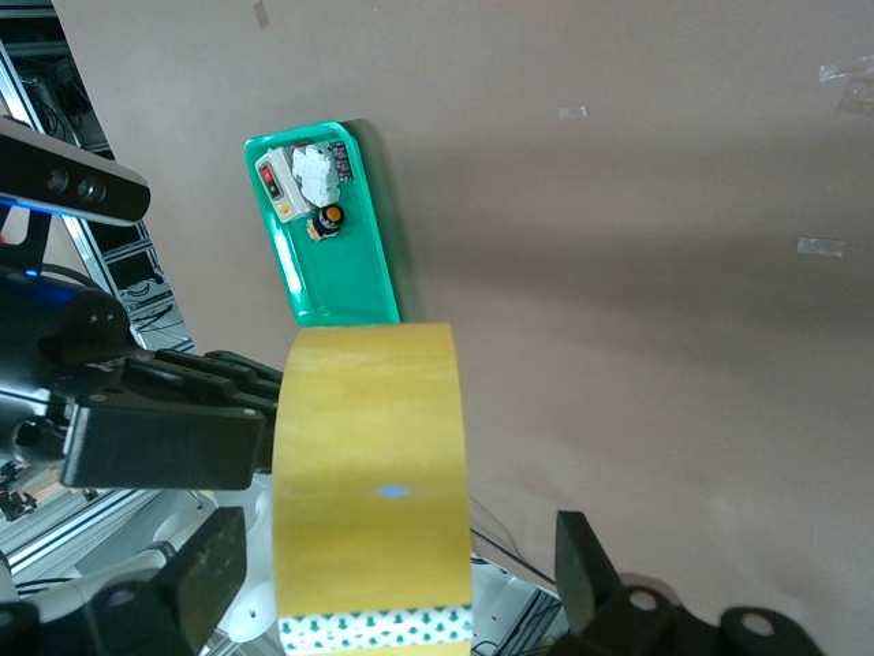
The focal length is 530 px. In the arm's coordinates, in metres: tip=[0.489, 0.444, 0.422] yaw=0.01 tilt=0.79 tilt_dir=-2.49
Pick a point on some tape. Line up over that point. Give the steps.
Tape: at (369, 465)
Going straight down, the gripper lands at: (405, 522)
Gap right in the picture ≈ -0.004 m
Gap up in the picture ≈ 0.030 m
Picture right, in the arm's axes = (cos(yaw), sin(yaw)) = (cos(0.01), sin(0.01)) = (1.000, 0.010)
Picture up, in the arm's axes = (-sin(yaw), cos(yaw)) = (-0.010, 1.000)
Move = gap right * picture right + gap up * picture up = -0.004 * (1.000, 0.010) + 0.030 * (-0.010, 1.000) = (-0.004, 0.030) m
Target = tip + move = (0.489, 0.444) + (-0.004, 0.030) = (0.485, 0.474) m
Distance to move = sqrt((-0.004)^2 + 0.030^2) = 0.030 m
Lined up before moving (within 0.02 m)? 0.030 >= 0.02, so no
